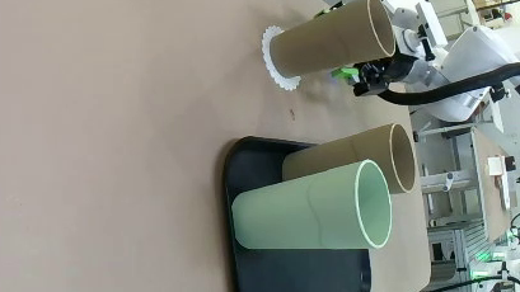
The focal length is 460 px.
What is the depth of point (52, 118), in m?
0.327
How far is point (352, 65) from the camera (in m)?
0.603
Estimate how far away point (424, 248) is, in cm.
110.2
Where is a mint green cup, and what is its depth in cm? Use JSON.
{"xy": [336, 208], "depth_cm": 42.0}
